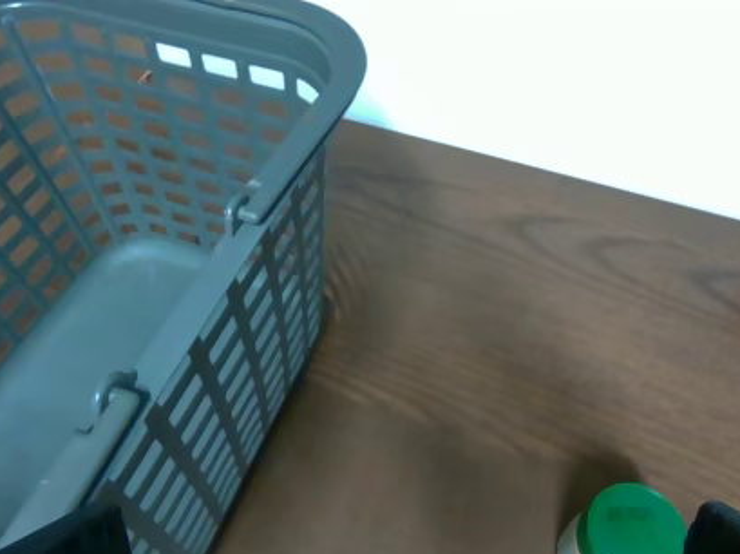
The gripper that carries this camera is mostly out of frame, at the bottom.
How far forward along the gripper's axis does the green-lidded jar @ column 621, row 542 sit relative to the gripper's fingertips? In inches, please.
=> 8.0 in.
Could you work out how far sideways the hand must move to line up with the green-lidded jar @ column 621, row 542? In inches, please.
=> Right: 5.5 in.
